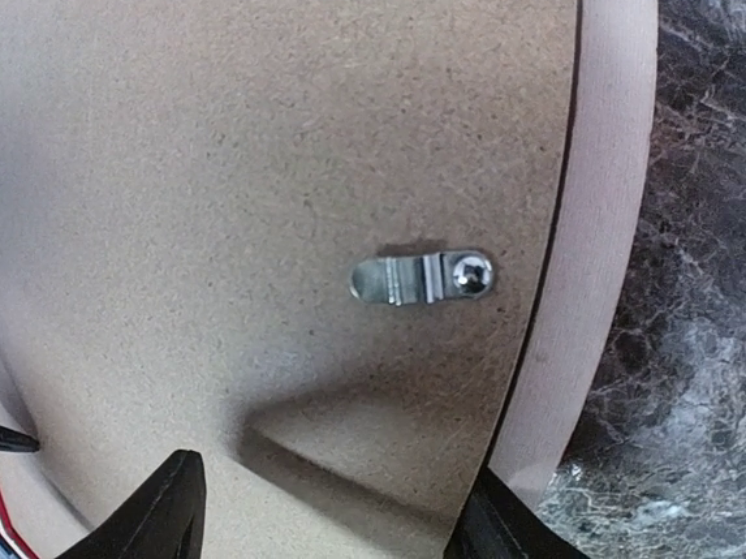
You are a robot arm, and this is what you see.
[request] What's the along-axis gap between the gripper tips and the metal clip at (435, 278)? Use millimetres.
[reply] around 12 mm
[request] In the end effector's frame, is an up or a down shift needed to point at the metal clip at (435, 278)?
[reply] up
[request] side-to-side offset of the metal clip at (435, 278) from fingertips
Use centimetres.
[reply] right 2 cm
